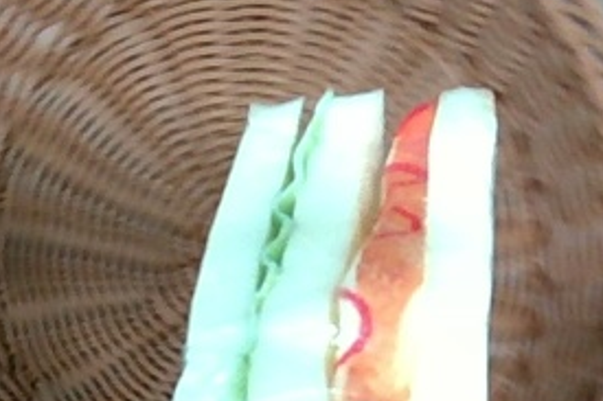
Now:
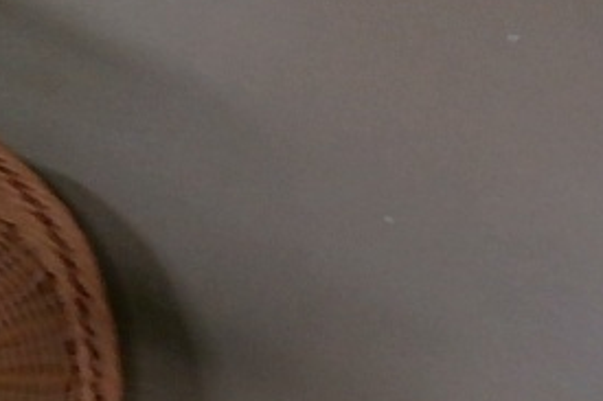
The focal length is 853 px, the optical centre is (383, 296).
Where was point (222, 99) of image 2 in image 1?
out of view
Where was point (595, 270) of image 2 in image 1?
out of view
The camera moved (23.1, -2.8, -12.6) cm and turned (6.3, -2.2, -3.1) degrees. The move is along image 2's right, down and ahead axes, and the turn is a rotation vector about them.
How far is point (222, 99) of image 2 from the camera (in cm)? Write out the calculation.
Match in image 1: out of view, so can't triangulate
Depth ≈ 45.8 cm
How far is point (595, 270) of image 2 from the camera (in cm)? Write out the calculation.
Match in image 1: out of view, so can't triangulate
Depth ≈ 43.4 cm
